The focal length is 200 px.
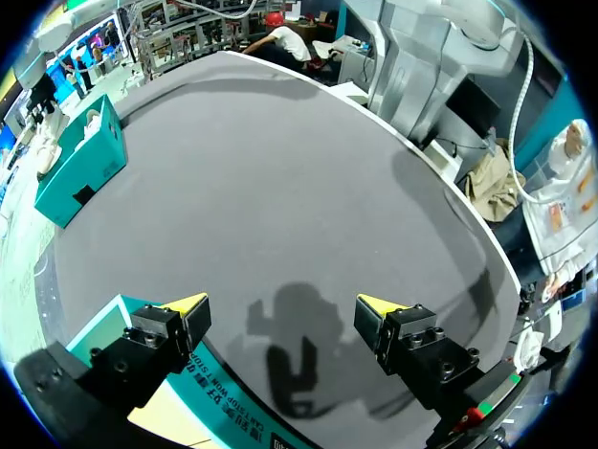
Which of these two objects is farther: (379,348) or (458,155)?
(458,155)

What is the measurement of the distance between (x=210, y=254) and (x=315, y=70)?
247.7 centimetres

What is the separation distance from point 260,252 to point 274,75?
2.097 feet

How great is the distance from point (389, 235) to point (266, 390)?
0.328 m

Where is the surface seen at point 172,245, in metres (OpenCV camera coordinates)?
(-0.217, 0.036, 0.300)

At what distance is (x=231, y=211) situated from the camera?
0.337 m

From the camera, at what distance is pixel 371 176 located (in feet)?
1.301

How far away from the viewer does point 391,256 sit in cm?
32.5

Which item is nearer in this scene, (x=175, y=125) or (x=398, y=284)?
(x=398, y=284)

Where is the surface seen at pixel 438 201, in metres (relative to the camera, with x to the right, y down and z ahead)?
(0.328, -0.054, 0.392)

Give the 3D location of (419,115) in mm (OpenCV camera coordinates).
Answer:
(500, -447, 636)

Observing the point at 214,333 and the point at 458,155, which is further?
the point at 458,155

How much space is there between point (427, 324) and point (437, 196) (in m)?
0.446

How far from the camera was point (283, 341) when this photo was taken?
10.11 inches

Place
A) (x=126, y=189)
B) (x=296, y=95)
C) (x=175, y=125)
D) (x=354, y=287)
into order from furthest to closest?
(x=296, y=95) > (x=175, y=125) > (x=126, y=189) > (x=354, y=287)

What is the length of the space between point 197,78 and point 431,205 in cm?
89.4

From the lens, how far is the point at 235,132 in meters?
0.424

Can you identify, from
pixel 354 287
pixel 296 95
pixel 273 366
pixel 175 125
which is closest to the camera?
pixel 273 366

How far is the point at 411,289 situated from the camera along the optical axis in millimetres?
301

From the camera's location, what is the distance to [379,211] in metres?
0.361

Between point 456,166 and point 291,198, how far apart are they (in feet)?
3.224

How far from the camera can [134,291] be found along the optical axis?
256 millimetres

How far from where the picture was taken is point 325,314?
0.278m
